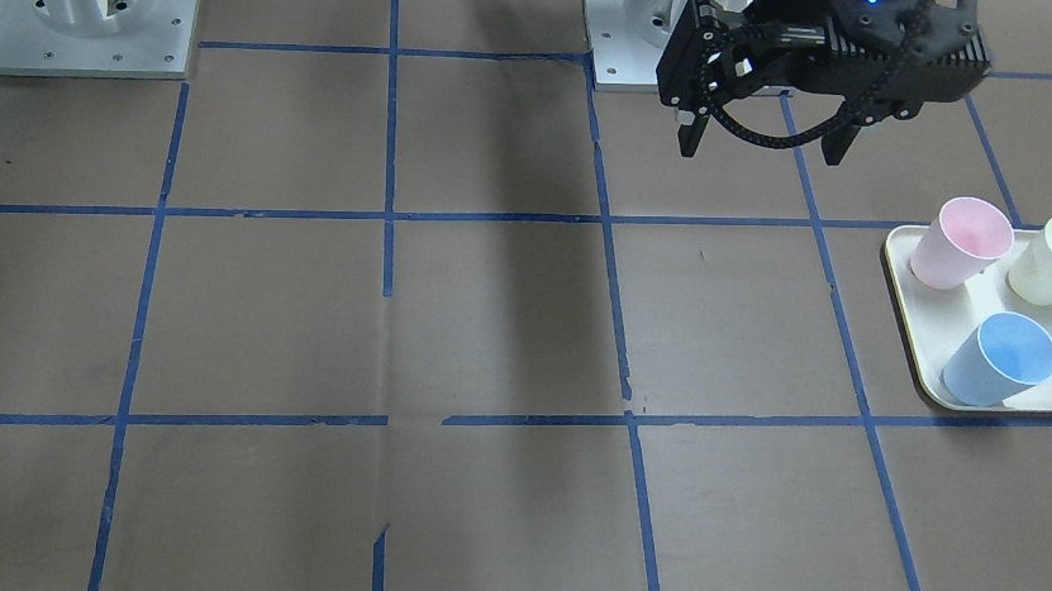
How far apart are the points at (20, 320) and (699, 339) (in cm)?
69.2
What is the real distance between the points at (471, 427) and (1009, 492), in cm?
51.9
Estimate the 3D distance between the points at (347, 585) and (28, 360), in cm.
38.8
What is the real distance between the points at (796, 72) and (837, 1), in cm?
3.4
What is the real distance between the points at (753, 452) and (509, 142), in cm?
43.9
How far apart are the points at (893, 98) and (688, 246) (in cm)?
46.2
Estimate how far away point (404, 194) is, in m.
0.986
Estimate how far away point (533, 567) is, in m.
0.791
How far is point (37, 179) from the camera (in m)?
0.974
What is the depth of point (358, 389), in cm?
86.7
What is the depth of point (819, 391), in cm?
89.3
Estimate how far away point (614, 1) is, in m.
1.129
